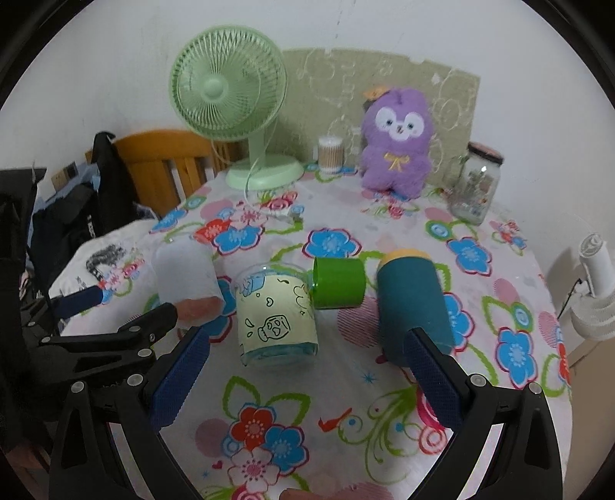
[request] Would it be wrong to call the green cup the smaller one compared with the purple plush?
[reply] no
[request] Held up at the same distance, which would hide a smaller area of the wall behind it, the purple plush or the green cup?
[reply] the green cup
